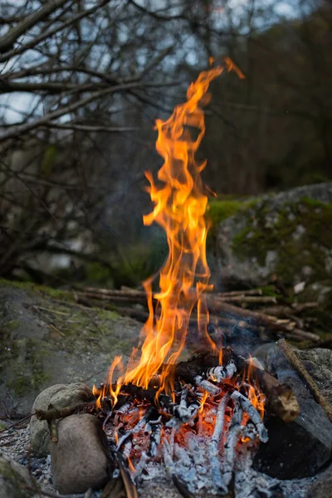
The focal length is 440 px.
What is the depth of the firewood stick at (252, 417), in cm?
249.4
